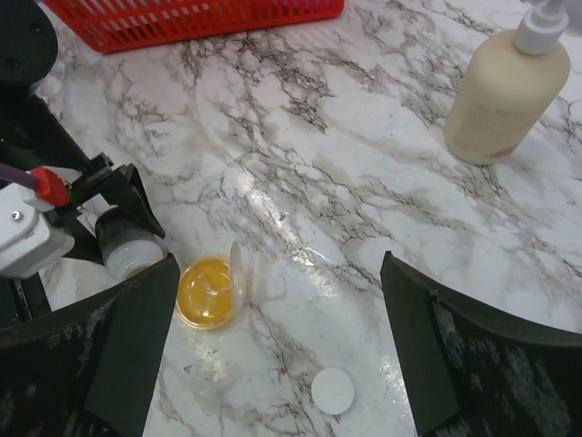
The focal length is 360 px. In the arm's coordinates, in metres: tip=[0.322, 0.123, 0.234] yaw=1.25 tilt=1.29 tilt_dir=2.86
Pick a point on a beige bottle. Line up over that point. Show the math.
Beige bottle: pixel (518, 70)
Going straight down, the gripper lands at: (315, 331)
Gap right in the picture ~ 0.178 m
Gap up in the picture ~ 0.180 m
Picture right, in the arm's axes = (cos(yaw), sin(yaw)) = (cos(1.25), sin(1.25)) = (0.315, 0.949)
Picture up, in the arm's axes = (-sin(yaw), cos(yaw)) = (-0.949, 0.315)
Move = gap right * picture right + gap up * picture up = 0.178 * (0.315, 0.949) + 0.180 * (-0.949, 0.315) = (-0.115, 0.226) m
New position = tip + move = (0.322, 0.123) + (-0.115, 0.226) = (0.207, 0.349) m
Length of the move = sqrt((-0.115)**2 + 0.226**2) = 0.254 m
Lined up to begin with (within 0.02 m)? 0.254 >= 0.02, so no
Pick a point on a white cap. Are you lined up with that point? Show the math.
White cap: pixel (544, 23)
Going straight down, the gripper lands at: (315, 331)
Gap right in the picture ~ 0.184 m
Gap up in the picture ~ 0.191 m
Picture right, in the arm's axes = (cos(yaw), sin(yaw)) = (cos(1.25), sin(1.25)) = (0.315, 0.949)
Picture up, in the arm's axes = (-sin(yaw), cos(yaw)) = (-0.949, 0.315)
Move = gap right * picture right + gap up * picture up = 0.184 * (0.315, 0.949) + 0.191 * (-0.949, 0.315) = (-0.123, 0.235) m
New position = tip + move = (0.322, 0.123) + (-0.123, 0.235) = (0.199, 0.358) m
Length of the move = sqrt((-0.123)**2 + 0.235**2) = 0.265 m
Lined up (within 0.02 m)? 0.265 >= 0.02, so no
